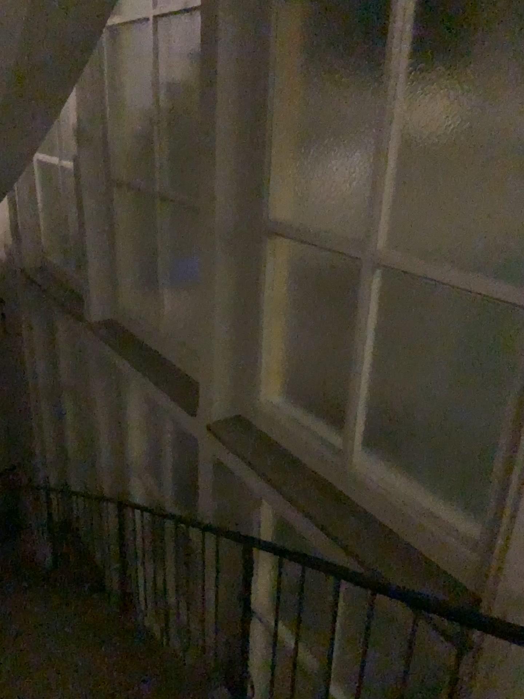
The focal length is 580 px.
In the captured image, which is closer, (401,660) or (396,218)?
(396,218)

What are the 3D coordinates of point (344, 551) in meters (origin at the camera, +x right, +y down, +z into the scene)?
(0.31, 0.77, 2.15)

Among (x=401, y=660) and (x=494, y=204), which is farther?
(x=401, y=660)

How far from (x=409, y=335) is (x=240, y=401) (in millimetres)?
1158

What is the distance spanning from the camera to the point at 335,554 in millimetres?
2193

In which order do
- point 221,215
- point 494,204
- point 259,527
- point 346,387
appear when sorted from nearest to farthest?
point 494,204, point 346,387, point 221,215, point 259,527

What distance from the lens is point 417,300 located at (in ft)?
6.26

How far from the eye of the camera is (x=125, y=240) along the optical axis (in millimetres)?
3848

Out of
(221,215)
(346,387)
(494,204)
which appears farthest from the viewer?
(221,215)

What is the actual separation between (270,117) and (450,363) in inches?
49.3

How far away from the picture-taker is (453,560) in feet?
6.41

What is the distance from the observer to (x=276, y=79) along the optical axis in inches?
90.9

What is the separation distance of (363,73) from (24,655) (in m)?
3.64

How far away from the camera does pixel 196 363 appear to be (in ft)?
9.57

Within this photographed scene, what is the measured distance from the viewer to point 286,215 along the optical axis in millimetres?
2549

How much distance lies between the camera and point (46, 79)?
262 centimetres

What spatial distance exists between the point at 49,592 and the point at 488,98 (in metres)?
4.51

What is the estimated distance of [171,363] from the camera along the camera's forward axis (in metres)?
3.54

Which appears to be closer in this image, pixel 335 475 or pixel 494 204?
pixel 494 204

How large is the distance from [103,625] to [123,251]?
2438mm

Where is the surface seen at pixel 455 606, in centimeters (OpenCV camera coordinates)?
(61, 82, 181)

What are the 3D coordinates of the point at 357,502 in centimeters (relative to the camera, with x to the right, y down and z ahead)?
(38, 63, 229)

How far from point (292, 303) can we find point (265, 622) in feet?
5.70
